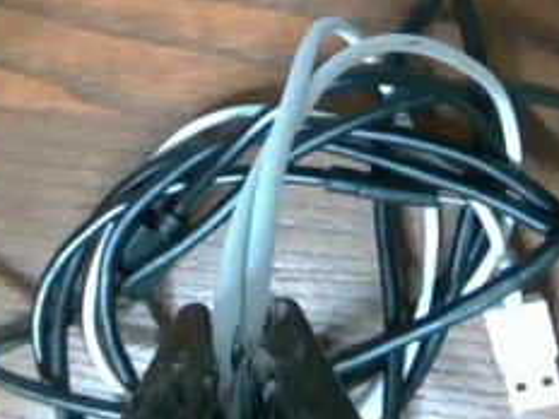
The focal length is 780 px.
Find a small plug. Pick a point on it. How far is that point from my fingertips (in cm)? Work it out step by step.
Where the fingertips would meet: pixel (227, 386), depth ≈ 9.5 cm
Small plug: pixel (521, 333), depth ≈ 18.2 cm
Ahead = object depth - fingertip depth = 18.2 - 9.5 = 8.7 cm
Right of the fingertips ≈ 6.9 cm
Down from the fingertips ≈ 2.0 cm
Distance = sqrt(ahead^2 + right^2 + down^2) = sqrt(8.7^2 + 6.9^2 + 2.0^2) = 11.3 cm
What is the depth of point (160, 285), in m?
0.212
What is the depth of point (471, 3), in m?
0.190
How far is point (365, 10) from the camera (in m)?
0.202
